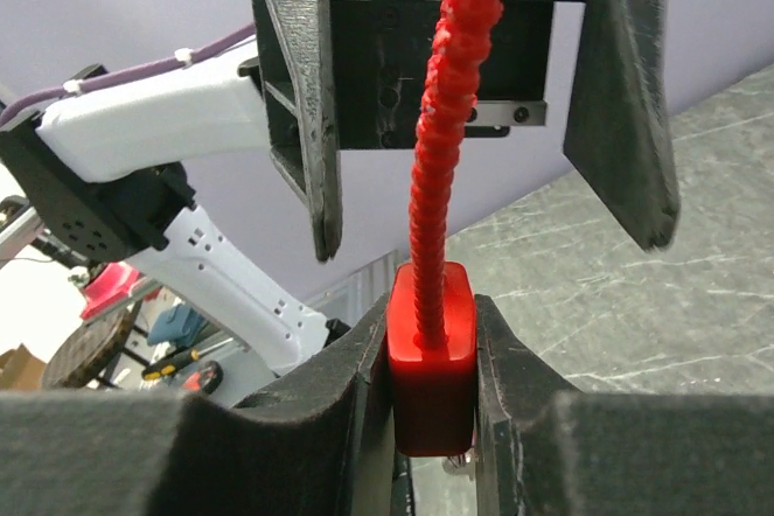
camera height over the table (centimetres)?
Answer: 46.2 cm
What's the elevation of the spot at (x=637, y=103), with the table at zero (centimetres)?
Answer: 38.8 cm
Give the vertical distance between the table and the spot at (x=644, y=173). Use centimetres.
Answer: 37.8 cm
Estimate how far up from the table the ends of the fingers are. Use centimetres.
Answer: 36.6 cm
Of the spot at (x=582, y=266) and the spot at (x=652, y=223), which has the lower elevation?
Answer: The spot at (x=582, y=266)
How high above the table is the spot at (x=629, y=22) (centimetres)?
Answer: 40.0 cm
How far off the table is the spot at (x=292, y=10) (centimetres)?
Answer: 44.7 cm
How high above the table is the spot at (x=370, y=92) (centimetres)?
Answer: 41.0 cm
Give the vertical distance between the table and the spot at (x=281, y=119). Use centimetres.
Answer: 42.0 cm
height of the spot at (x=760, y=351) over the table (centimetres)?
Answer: 0.0 cm
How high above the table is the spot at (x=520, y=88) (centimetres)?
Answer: 37.8 cm
